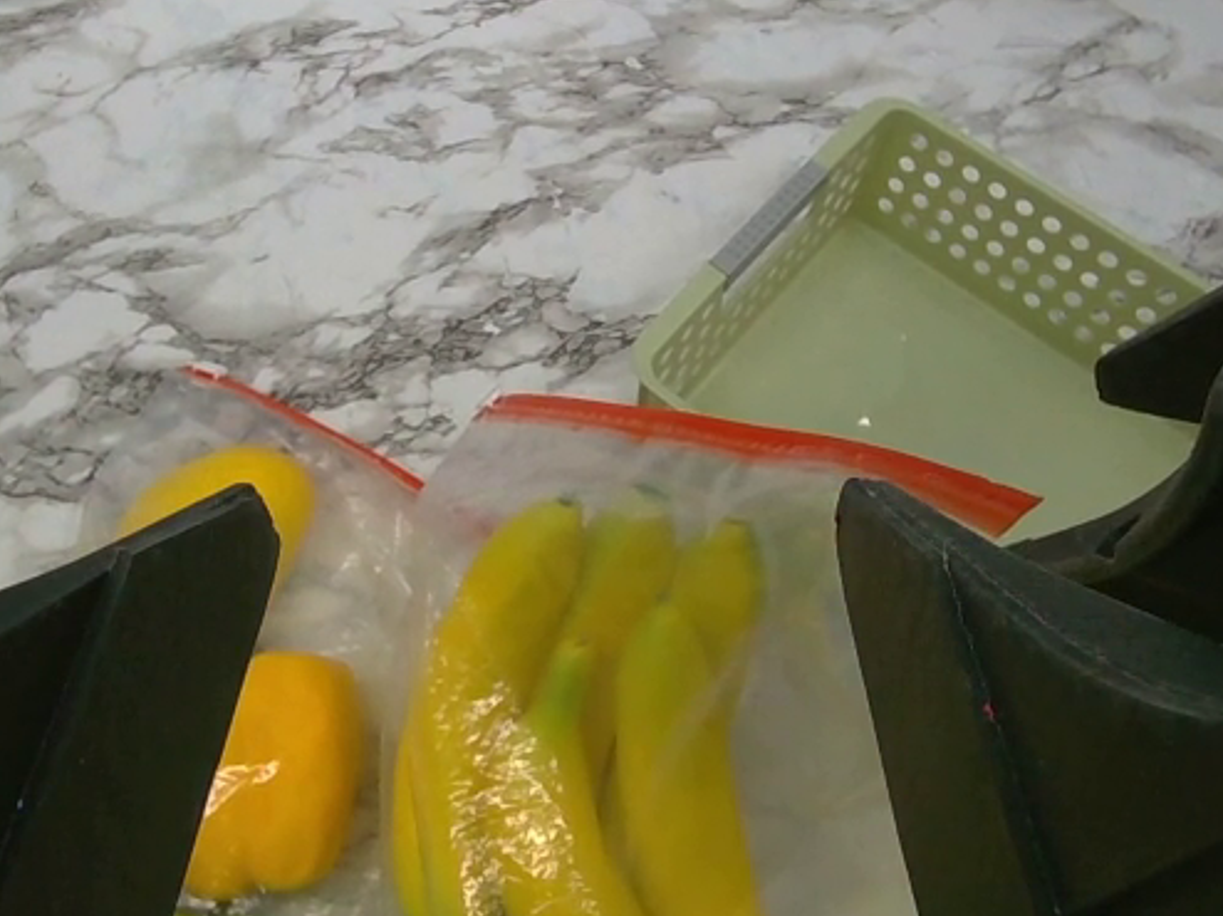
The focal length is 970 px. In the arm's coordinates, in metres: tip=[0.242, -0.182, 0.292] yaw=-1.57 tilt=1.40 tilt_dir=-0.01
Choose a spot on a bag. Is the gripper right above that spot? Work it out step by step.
Bag: pixel (632, 776)
Spot straight below the gripper: (538, 715)
Offset right in the image ≈ 0.027 m
Offset up in the image ≈ -0.017 m
Image right, in the arm's axes = (cos(yaw), sin(yaw)) = (cos(-1.57), sin(-1.57)) = (0.001, -1.000)
Image up, in the arm's axes = (-sin(yaw), cos(yaw)) = (1.000, 0.001)
Move = offset right × image right + offset up × image up = 0.027 × (0.001, -1.000) + (-0.017) × (1.000, 0.001) = (-0.017, -0.027) m
Goal = tip + move = (0.242, -0.182) + (-0.017, -0.027) = (0.225, -0.209) m
Distance to move = √((-0.017)² + (-0.027)²) = 0.032 m
Lined up (within 0.02 m)? 0.032 ≥ 0.02, so no
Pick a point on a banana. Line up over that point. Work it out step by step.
Banana: pixel (682, 833)
Spot straight below the gripper: (538, 715)
Offset right in the image ≈ 0.042 m
Offset up in the image ≈ -0.032 m
Image right, in the arm's axes = (cos(yaw), sin(yaw)) = (cos(-1.57), sin(-1.57)) = (0.001, -1.000)
Image up, in the arm's axes = (-sin(yaw), cos(yaw)) = (1.000, 0.001)
Move = offset right × image right + offset up × image up = 0.042 × (0.001, -1.000) + (-0.032) × (1.000, 0.001) = (-0.032, -0.042) m
Goal = tip + move = (0.242, -0.182) + (-0.032, -0.042) = (0.210, -0.224) m
Distance to move = √((-0.032)² + (-0.042)²) = 0.053 m
Lined up before the move (within 0.02 m)? 0.053 ≥ 0.02, so no
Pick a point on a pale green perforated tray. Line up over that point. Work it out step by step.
Pale green perforated tray: pixel (919, 300)
Spot straight below the gripper: (538, 715)
Offset right in the image ≈ 0.197 m
Offset up in the image ≈ 0.233 m
Image right, in the arm's axes = (cos(yaw), sin(yaw)) = (cos(-1.57), sin(-1.57)) = (0.001, -1.000)
Image up, in the arm's axes = (-sin(yaw), cos(yaw)) = (1.000, 0.001)
Move = offset right × image right + offset up × image up = 0.197 × (0.001, -1.000) + 0.233 × (1.000, 0.001) = (0.233, -0.197) m
Goal = tip + move = (0.242, -0.182) + (0.233, -0.197) = (0.475, -0.379) m
Distance to move = √(0.233² + (-0.197)²) = 0.305 m
Lined up before the move (within 0.02 m)? 0.305 ≥ 0.02, so no
